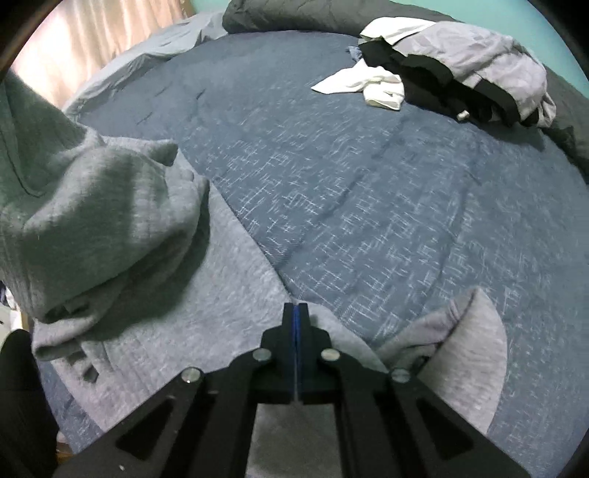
deeper object, the spot at (305, 268) vs the spot at (407, 78) = spot at (407, 78)
the spot at (313, 117) z-depth (cm) = 26
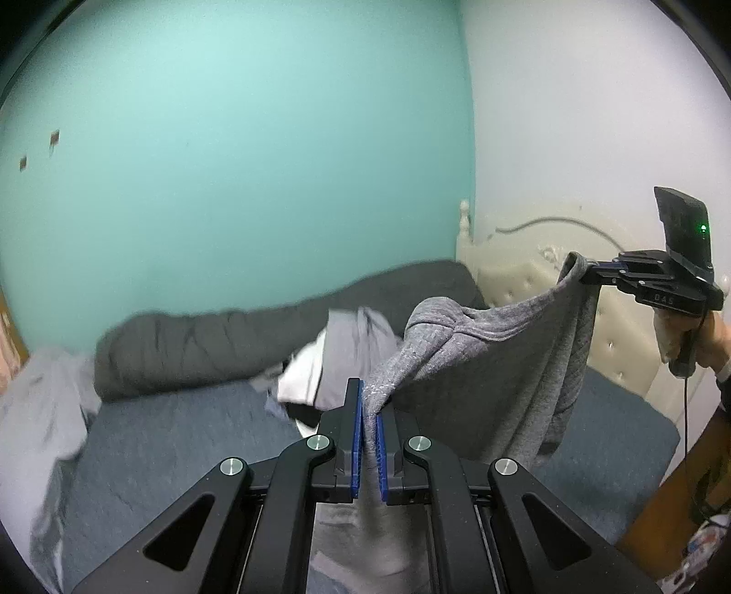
deeper object, the spot at (447, 293) vs the spot at (449, 532) = spot at (447, 293)
the spot at (153, 384) z-depth (cm) = 81
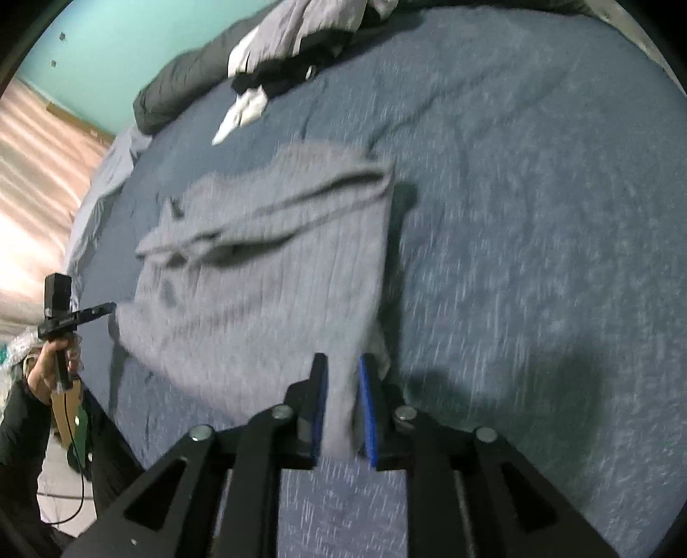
the spot at (238, 238) z-depth (cm) = 25
